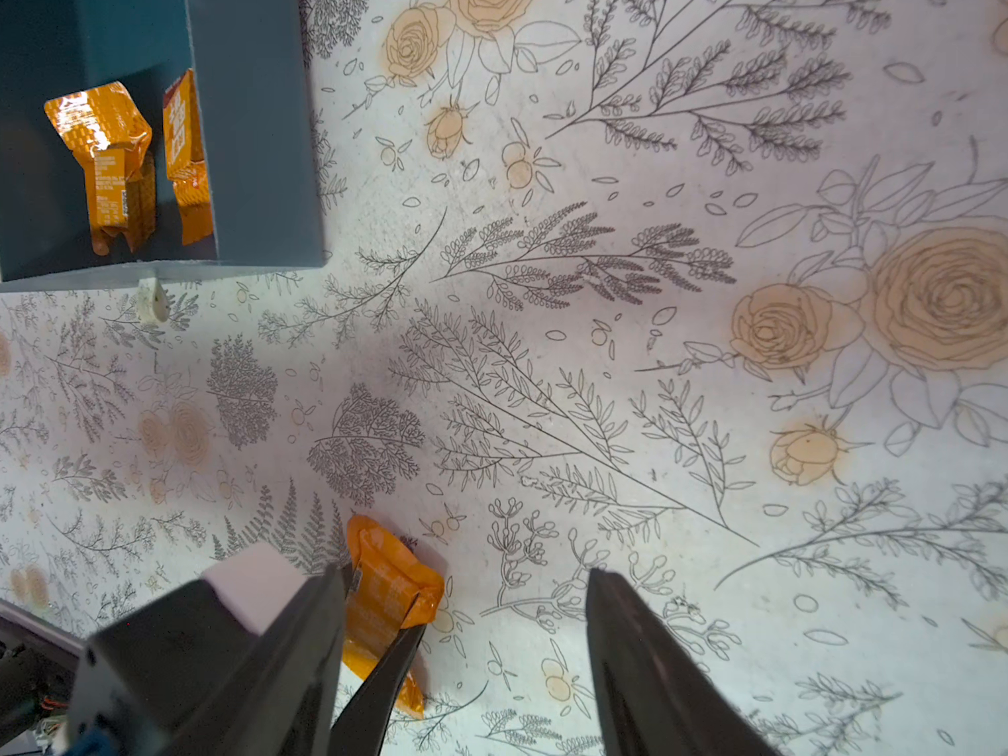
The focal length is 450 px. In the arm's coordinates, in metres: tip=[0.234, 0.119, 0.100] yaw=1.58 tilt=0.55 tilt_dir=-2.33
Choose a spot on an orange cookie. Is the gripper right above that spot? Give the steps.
Orange cookie: at (391, 580)
Where the gripper would land: (558, 462)
Error right in the image ≈ -0.070 m
Error up in the image ≈ -0.055 m
Image right, in the arm's axes = (cos(yaw), sin(yaw)) = (cos(1.58), sin(1.58)) = (-0.009, 1.000)
Image up, in the arm's axes = (-sin(yaw), cos(yaw)) = (-1.000, -0.009)
Move = error right · image right + error up · image up = -0.070 · (-0.009, 1.000) + (-0.055) · (-1.000, -0.009) = (0.056, -0.070) m
Target = tip + move = (0.234, 0.119) + (0.056, -0.070) = (0.290, 0.049) m
Length of the move = √(0.056² + (-0.070)²) = 0.090 m
Lined up (within 0.02 m)? 0.090 ≥ 0.02, so no
